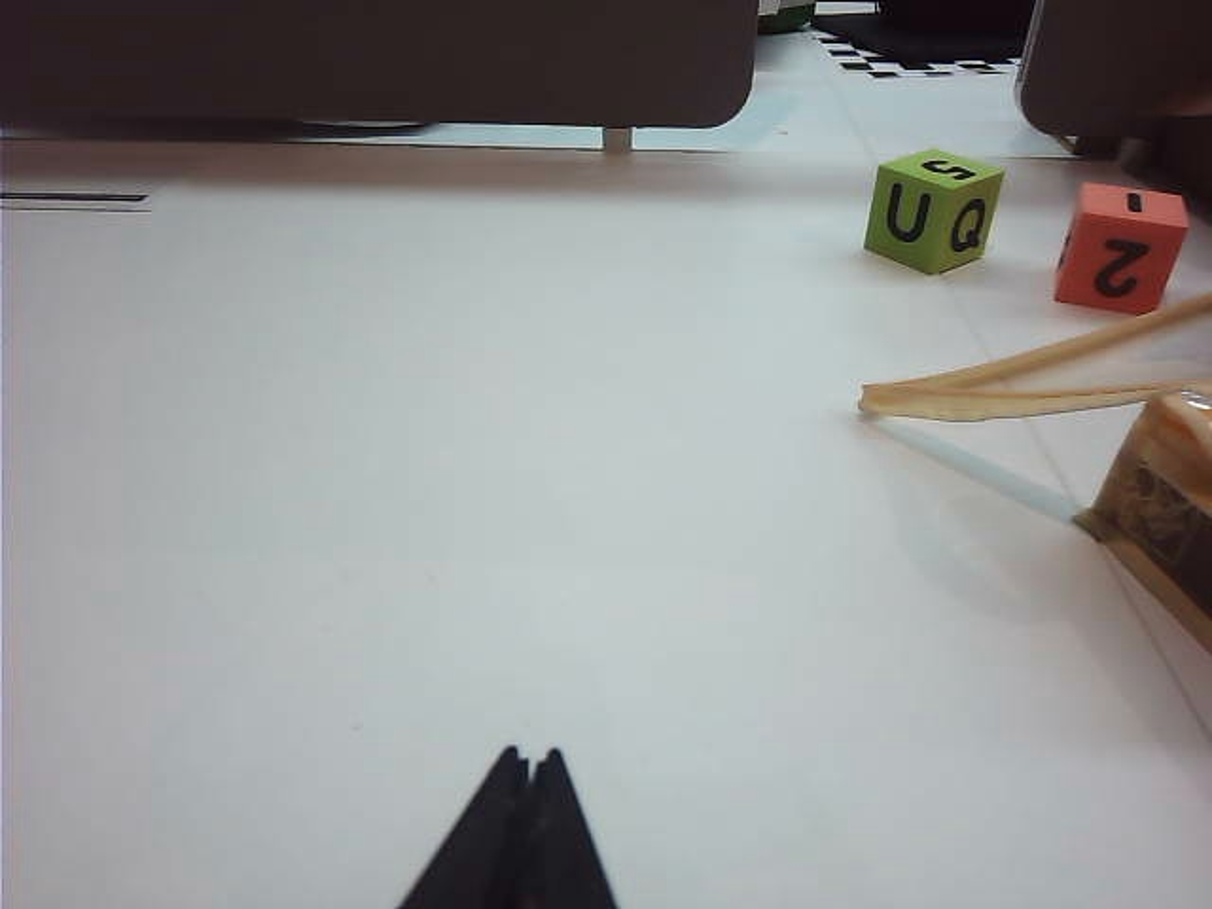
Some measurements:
What's the actual width across the green block at (936, 197)? Give it in millimetres. Leave out the unit.
=> 69
Depth reading at the orange block at (1125, 231)? Give it in millimetres. Leave out the unit.
=> 448
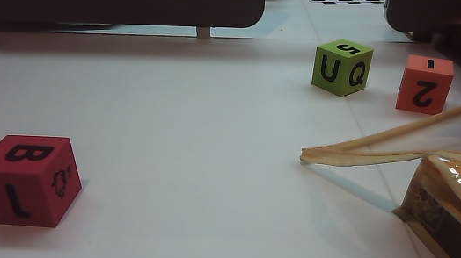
Depth reading at the orange block at (428, 75)? Give it in millimetres. Leave out the unit.
=> 455
